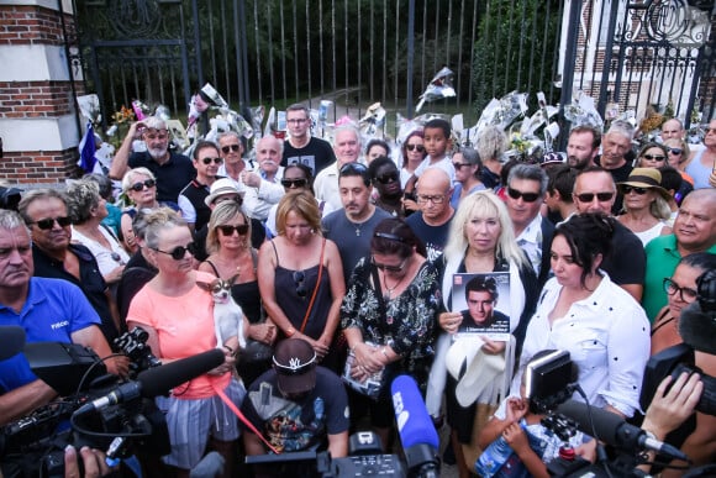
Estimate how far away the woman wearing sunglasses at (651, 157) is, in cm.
436.3
